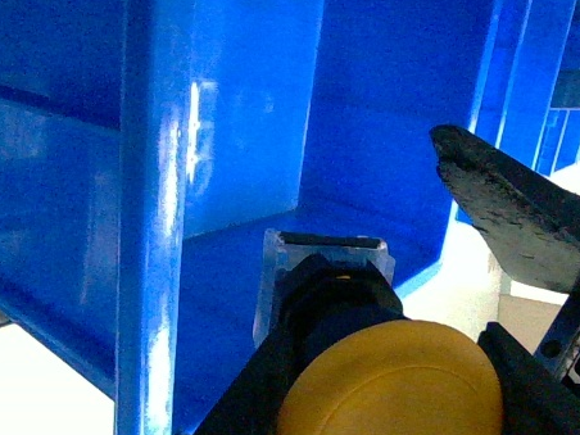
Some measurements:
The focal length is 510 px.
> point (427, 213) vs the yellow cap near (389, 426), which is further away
point (427, 213)
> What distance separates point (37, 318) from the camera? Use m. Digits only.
0.248
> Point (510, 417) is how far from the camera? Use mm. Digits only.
82
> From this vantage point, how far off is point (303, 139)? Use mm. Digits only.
511
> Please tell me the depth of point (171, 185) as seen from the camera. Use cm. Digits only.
16.8
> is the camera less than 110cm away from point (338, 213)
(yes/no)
Yes.
